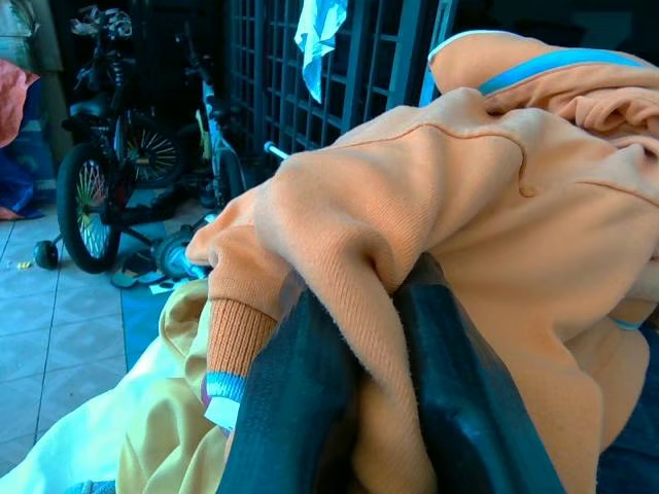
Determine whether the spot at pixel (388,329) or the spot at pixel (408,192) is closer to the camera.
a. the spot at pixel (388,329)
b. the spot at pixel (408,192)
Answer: a. the spot at pixel (388,329)
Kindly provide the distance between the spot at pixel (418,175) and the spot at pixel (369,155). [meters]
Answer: 0.012 metres.
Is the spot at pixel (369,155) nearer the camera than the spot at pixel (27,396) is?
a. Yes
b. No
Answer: a. Yes
